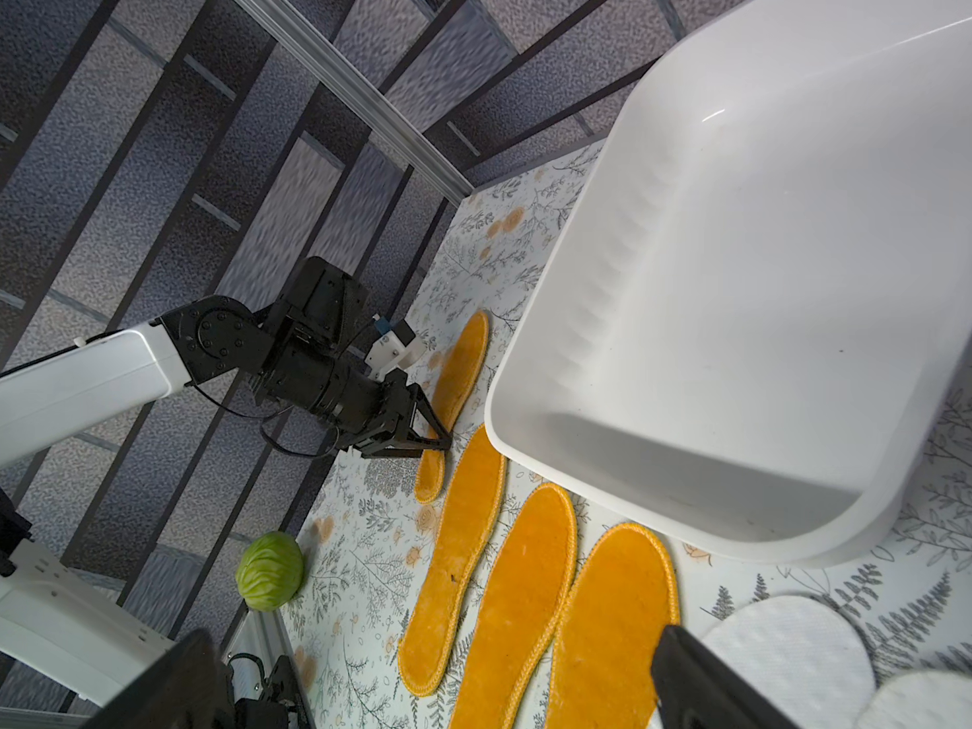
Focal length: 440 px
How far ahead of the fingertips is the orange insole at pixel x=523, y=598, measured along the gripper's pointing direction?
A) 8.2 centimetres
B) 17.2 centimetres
B
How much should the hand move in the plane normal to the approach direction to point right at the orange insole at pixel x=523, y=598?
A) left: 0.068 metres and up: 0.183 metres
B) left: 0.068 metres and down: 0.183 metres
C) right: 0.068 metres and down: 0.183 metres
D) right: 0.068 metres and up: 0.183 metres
C
